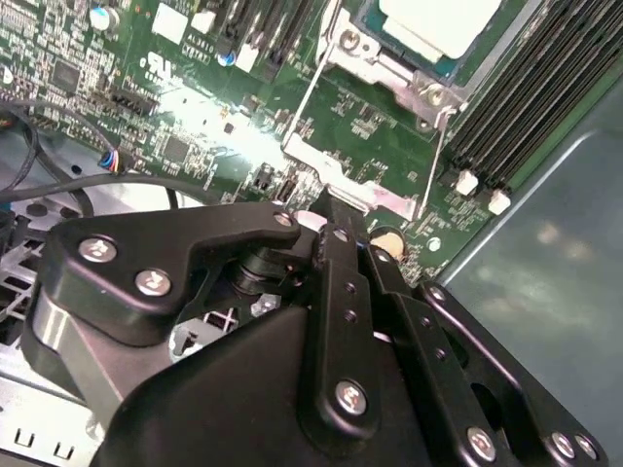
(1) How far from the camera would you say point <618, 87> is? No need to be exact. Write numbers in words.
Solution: seventeen centimetres
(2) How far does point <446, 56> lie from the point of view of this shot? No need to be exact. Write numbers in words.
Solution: seventeen centimetres
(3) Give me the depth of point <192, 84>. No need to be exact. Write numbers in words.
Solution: eighteen centimetres
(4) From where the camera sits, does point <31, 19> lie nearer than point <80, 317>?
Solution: no
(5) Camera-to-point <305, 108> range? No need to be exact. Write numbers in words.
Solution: nineteen centimetres
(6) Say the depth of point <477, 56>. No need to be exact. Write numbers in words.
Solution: seventeen centimetres
